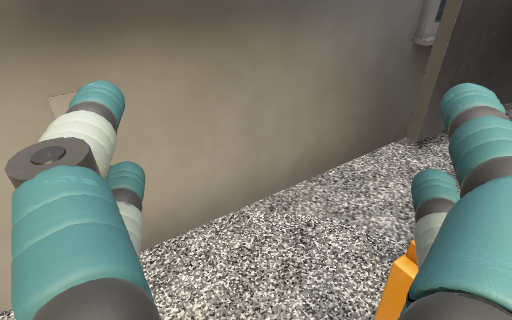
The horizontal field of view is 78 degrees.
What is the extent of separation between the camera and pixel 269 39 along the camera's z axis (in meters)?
1.36

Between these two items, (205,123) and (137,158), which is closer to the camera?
(137,158)

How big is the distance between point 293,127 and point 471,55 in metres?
0.91

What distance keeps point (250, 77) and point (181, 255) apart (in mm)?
943

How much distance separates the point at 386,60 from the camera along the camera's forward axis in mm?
1863

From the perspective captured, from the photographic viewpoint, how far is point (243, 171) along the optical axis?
1.67m

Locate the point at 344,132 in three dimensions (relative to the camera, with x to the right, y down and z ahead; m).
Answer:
(0.559, -0.174, 1.984)

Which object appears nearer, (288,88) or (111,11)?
(111,11)

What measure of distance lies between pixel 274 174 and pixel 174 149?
2.142 ft

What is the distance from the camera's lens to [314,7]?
141.0 centimetres

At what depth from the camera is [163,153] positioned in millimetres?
1356

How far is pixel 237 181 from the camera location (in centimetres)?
168.1

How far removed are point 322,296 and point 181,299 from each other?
0.866 feet

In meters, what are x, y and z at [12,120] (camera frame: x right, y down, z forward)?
(-0.777, -0.126, 1.002)

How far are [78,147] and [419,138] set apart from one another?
108.0 cm

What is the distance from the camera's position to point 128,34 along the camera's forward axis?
1.06 metres

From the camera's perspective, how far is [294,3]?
134.6 centimetres

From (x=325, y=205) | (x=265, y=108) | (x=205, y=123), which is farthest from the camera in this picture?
(x=265, y=108)

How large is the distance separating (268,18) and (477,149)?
1.37 metres

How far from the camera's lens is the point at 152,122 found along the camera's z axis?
1260 mm

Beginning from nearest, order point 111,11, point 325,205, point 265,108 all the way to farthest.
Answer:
point 325,205, point 111,11, point 265,108

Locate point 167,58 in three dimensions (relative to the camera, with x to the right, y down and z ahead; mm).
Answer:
(-330, -378, 1170)

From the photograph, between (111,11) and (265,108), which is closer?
(111,11)
